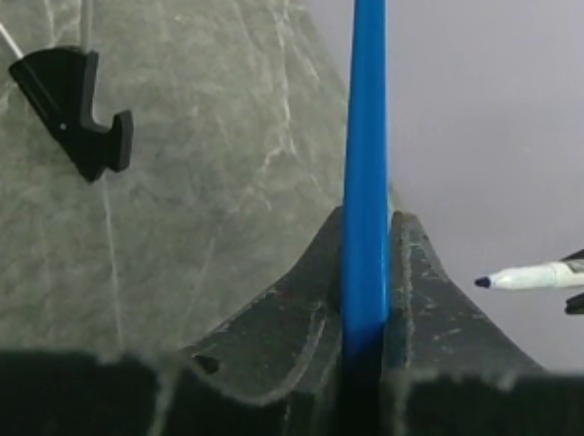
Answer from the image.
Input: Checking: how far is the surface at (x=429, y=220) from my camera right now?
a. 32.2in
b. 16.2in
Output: a.
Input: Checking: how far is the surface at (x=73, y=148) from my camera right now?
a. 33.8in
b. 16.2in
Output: b.
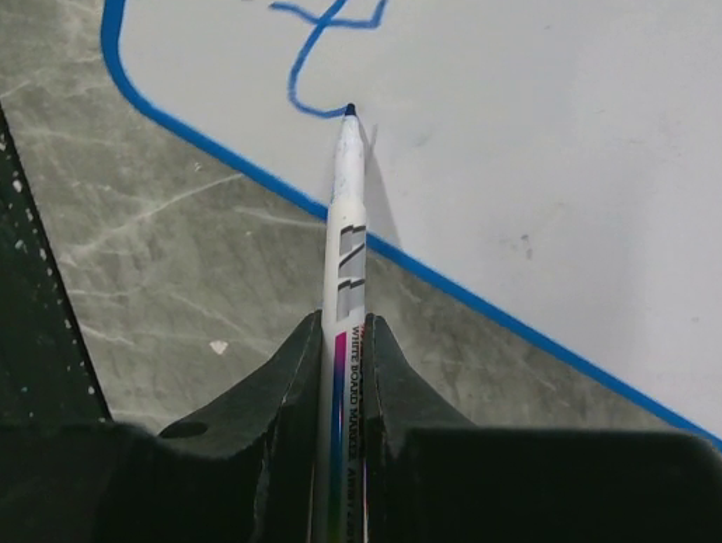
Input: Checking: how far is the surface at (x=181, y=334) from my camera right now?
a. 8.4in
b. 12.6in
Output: b.
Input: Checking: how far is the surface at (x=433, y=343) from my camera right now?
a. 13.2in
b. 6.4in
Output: a.
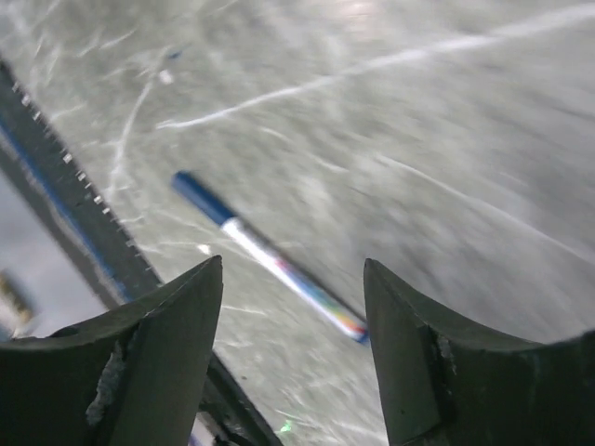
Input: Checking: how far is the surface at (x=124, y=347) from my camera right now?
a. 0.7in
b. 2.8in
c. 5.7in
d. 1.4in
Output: b.
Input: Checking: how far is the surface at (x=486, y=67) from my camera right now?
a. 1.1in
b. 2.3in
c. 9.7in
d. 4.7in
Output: d.
